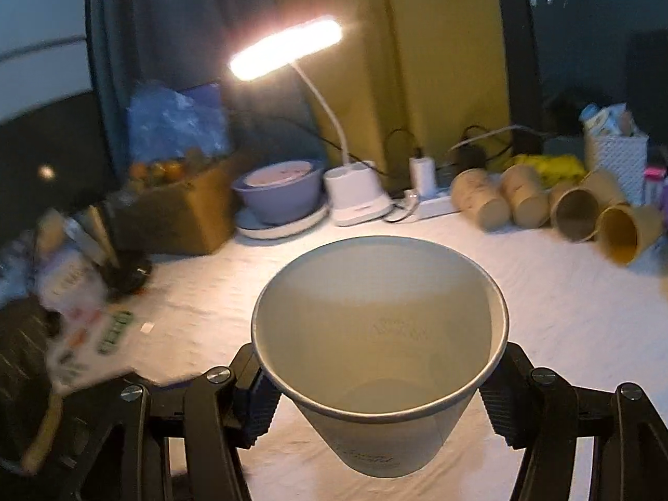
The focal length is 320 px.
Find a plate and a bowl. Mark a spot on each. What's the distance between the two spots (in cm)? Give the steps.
Plate: at (282, 231), depth ≈ 49.0 cm
Bowl: at (280, 195), depth ≈ 48.0 cm
Difference in the image plane ≈ 5.6 cm
Depth difference = 49.0 - 48.0 = 1.0 cm
Distance = √(difference in the image plane² + depth difference²) = √(5.6² + 1.0²) = 5.7 cm
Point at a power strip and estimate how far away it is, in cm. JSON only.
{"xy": [434, 205], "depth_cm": 49.1}
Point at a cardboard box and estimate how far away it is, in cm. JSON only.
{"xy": [186, 210], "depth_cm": 43.8}
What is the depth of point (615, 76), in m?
0.459
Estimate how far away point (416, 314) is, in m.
0.108
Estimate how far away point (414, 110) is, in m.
0.504
